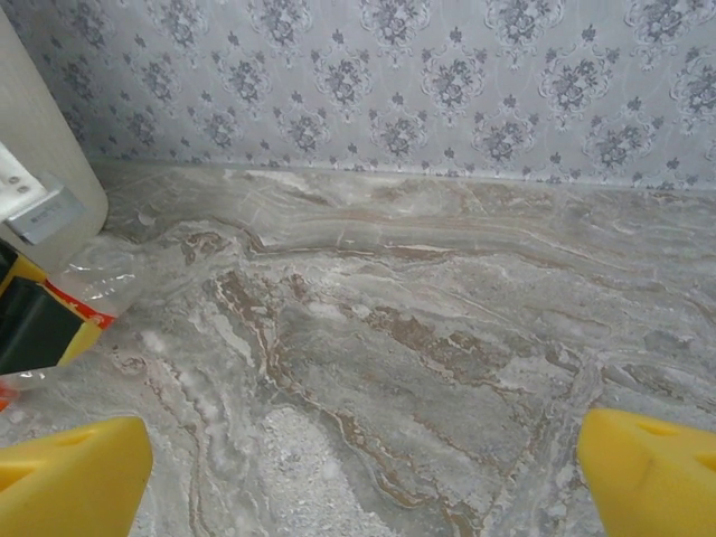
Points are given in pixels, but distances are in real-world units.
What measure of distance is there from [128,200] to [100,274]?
0.398 ft

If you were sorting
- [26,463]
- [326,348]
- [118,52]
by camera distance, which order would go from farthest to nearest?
[118,52] > [326,348] > [26,463]

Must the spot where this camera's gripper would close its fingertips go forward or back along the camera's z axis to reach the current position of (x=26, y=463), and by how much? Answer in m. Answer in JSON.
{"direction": "back", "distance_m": 0.022}

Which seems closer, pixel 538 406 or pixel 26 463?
pixel 26 463

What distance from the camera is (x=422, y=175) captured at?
51.2 centimetres

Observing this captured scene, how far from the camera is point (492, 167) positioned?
505 millimetres

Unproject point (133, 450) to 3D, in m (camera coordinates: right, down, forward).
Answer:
(-0.046, 0.037, 0.089)

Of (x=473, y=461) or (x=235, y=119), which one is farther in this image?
(x=235, y=119)

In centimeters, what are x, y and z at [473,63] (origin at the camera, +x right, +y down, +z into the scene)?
(11.2, -20.2, 42.5)

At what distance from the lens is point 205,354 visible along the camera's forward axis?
1.222 ft

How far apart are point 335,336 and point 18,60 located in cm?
38.6

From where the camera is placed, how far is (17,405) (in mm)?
357

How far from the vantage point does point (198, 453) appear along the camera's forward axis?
1.034 feet

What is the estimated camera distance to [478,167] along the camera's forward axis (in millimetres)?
510

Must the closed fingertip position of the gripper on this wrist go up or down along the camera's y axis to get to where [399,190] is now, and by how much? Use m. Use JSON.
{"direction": "up", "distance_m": 0.123}

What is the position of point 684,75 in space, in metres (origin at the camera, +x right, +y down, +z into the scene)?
(0.294, -0.175, 0.392)

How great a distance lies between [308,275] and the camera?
42.0 centimetres

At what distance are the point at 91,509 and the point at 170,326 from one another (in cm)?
34.4

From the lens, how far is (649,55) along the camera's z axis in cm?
38.6

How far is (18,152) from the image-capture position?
15.39 inches

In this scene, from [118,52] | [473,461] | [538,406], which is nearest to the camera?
[473,461]

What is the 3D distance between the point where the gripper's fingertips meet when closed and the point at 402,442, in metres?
0.232

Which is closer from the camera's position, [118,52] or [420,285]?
[420,285]

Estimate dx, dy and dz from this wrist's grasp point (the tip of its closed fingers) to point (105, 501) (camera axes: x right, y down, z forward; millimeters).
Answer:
(-48, 8, -13)

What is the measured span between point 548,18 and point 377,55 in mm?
160

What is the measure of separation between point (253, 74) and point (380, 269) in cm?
26.8

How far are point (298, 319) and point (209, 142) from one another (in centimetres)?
31.6
